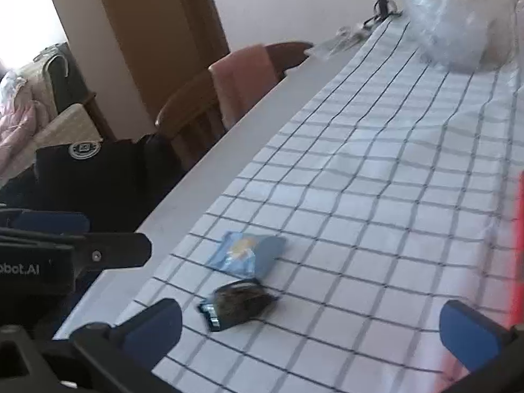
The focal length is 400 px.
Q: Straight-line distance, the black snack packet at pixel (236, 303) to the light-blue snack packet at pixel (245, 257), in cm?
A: 6.9 cm.
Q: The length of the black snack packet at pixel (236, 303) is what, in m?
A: 0.066 m.
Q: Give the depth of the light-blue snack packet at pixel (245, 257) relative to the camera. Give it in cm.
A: 42.6 cm.
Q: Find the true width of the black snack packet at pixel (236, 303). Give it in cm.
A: 4.0 cm.
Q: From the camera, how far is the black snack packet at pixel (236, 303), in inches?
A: 14.5 in.
